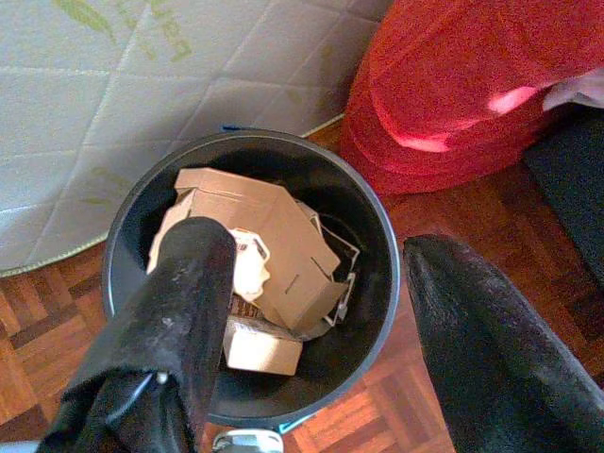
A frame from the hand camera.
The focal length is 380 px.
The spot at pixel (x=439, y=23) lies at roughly 262 mm from the camera.
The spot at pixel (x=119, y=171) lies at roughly 457 mm from the camera.
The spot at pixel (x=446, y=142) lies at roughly 424 mm from the camera.
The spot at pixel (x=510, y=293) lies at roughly 67 mm from the camera.
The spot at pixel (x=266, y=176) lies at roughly 463 mm from the camera.
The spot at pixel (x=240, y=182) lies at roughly 442 mm from the camera.
